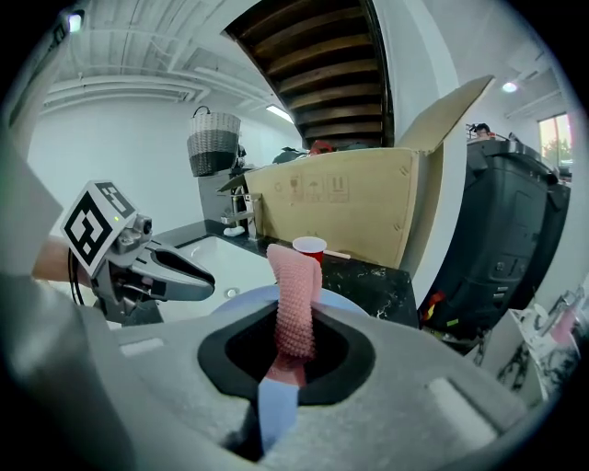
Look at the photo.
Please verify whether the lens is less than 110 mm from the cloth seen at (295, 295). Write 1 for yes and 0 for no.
1
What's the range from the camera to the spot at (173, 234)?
579 mm
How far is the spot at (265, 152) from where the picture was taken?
3014 mm
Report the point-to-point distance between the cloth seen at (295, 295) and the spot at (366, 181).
286 mm
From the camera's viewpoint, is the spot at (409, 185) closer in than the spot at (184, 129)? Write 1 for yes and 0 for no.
1
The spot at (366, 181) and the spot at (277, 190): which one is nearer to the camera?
the spot at (366, 181)
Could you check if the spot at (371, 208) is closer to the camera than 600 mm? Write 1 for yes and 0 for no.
1
